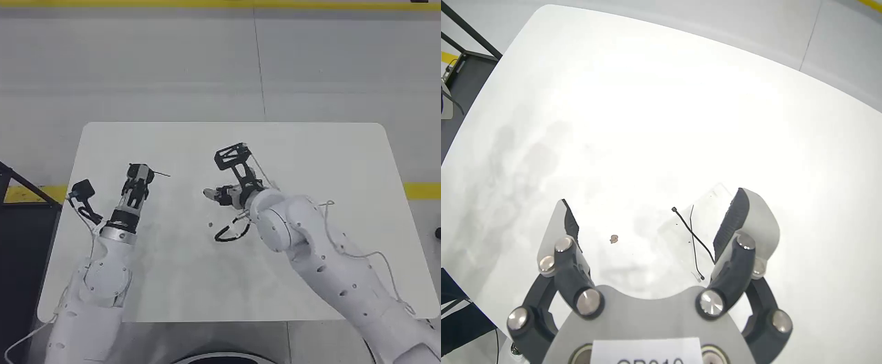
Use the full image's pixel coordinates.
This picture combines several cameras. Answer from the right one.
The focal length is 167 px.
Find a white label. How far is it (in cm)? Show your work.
Position in the image: (647, 351)
Edges: (592, 350), (701, 350)
Size in the image = 701 - 592 = 109 px
Physical size ≈ 3.2 cm
Distance from the camera = focal length · physical size / size in the image = 167 · 3.2 / 109 = 4.9 cm
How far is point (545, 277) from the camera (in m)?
0.076
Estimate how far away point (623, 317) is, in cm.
5.4
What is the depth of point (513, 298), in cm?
24.0
